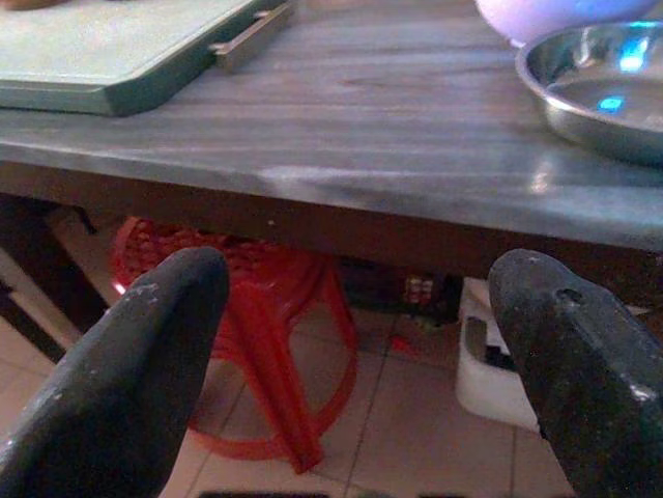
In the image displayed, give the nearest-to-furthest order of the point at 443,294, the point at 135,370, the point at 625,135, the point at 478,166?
the point at 135,370 < the point at 625,135 < the point at 478,166 < the point at 443,294

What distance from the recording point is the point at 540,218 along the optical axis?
0.196 meters

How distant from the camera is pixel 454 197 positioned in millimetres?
205

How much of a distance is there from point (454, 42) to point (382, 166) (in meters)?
0.188

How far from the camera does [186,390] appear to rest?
3.06 inches

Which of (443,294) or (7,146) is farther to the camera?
(443,294)

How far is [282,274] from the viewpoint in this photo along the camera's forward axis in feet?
1.702

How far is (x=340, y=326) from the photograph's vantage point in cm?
83.8

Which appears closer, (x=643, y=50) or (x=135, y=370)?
(x=135, y=370)

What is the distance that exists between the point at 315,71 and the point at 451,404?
71.4 cm

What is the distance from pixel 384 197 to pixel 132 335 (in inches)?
6.62

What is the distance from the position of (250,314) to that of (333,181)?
33.0cm

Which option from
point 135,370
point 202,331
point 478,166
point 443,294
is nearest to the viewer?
point 135,370

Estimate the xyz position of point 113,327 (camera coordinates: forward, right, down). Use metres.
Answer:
(0.065, -0.034, 0.012)

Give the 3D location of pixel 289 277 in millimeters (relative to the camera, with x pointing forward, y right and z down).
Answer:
(528, -58, 31)

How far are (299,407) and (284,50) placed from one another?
50.8 centimetres

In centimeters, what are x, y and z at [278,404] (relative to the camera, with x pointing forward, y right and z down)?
(64.5, -8.9, 23.2)

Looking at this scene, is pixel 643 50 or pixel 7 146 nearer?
pixel 643 50

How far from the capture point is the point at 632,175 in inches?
7.89

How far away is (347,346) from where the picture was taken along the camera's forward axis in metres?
0.876

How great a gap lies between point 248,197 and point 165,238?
13.24 inches

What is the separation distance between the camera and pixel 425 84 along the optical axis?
289 millimetres

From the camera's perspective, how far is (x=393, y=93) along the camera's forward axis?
0.284 m
